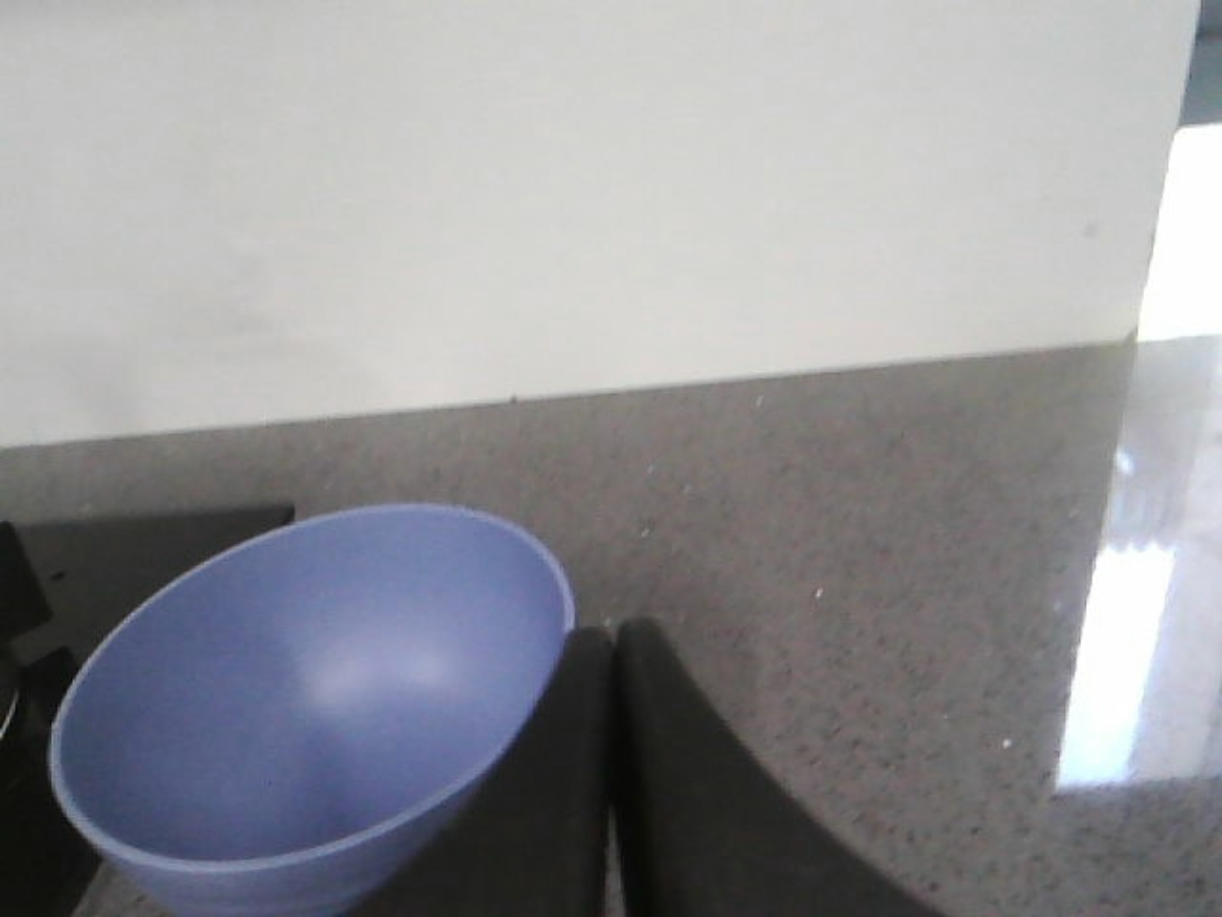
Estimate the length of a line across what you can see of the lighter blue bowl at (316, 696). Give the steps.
True span ~ 15.0 cm
Edges: (130, 874), (487, 516)
Span in the image = sqrt((487 - 130)**2 + (874 - 516)**2) = 506 px
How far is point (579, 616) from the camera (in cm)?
39.3
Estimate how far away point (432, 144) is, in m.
0.500
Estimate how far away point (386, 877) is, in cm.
22.8
